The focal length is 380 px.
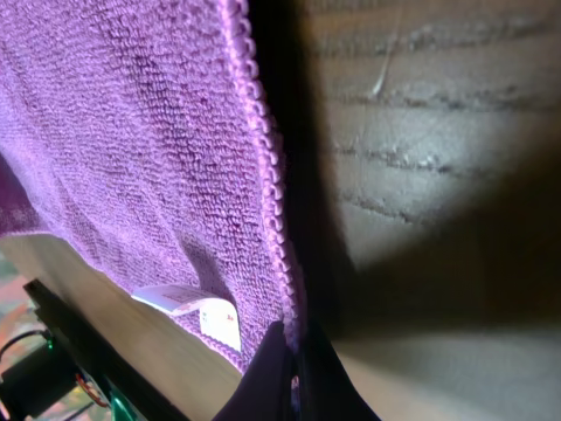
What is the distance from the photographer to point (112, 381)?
35.8 cm

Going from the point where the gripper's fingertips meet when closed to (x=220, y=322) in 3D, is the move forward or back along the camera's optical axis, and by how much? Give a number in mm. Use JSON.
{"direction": "forward", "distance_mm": 31}

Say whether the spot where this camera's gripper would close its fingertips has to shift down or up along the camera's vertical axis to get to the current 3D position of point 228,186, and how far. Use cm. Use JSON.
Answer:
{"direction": "up", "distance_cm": 4.0}

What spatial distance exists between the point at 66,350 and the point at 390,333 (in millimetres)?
457

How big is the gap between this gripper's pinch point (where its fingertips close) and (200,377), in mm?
133

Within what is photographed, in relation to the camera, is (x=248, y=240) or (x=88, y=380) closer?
(x=248, y=240)

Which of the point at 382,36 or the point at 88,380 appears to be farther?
the point at 88,380

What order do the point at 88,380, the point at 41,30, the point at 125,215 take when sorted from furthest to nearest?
the point at 88,380 → the point at 125,215 → the point at 41,30

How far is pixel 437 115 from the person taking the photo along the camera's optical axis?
47 millimetres

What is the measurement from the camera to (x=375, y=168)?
2.28 inches

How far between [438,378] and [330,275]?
2.9 cm

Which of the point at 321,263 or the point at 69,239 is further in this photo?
the point at 69,239

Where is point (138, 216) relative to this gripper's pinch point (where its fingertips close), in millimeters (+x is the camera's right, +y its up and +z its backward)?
(-52, 32, -39)

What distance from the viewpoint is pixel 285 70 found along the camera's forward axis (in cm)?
6.2

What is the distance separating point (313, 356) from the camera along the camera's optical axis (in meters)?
0.073

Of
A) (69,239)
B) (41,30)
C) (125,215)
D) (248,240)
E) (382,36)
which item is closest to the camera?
(382,36)

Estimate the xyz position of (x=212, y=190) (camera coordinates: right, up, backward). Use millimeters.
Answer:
(-17, 5, -93)

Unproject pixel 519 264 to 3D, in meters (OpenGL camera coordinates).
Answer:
(0.033, -0.007, -0.051)

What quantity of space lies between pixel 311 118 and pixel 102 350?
41.0 centimetres

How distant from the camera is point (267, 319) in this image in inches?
4.05

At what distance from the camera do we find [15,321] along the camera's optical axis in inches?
45.40

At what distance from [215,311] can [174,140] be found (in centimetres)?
5.9

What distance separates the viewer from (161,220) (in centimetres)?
12.2

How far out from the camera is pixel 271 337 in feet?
0.268

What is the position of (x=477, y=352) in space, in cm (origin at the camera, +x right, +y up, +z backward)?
(3.3, -2.4, -6.2)

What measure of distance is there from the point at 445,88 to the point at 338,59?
0.052 feet
